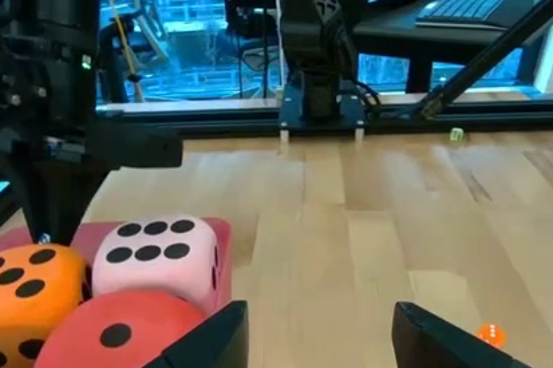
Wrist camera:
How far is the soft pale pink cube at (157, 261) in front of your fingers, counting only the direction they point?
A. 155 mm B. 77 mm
A. 155 mm
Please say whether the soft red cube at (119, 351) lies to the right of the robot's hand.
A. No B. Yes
A. No
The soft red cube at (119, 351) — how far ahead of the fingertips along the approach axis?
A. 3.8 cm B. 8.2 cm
B. 8.2 cm
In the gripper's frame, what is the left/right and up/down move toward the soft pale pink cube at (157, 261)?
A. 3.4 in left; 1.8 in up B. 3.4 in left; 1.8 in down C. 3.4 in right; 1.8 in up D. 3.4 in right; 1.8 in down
B. 3.4 in left; 1.8 in down
